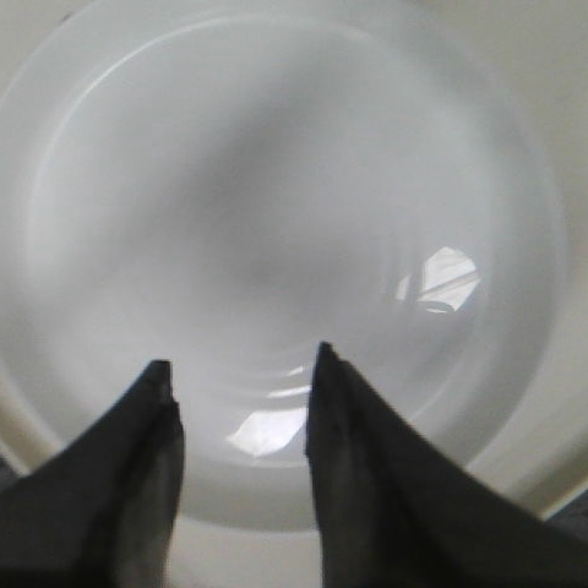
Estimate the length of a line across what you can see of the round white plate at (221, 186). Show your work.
True size: about 18.5 cm
Edges: (45, 422), (483, 66)
Apparent size = sqrt((483 - 45)^2 + (422 - 66)^2) = 564 px
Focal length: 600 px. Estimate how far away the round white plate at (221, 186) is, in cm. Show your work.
Distance = focal length * true size / apparent size = 600 * 18.5 / 564 = 19.7 cm
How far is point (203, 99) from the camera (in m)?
0.199
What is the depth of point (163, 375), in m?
0.113
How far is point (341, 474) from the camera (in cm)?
10.1
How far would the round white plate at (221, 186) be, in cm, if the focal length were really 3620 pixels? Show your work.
Distance = focal length * true size / apparent size = 3620 * 18.5 / 564 = 118.7 cm
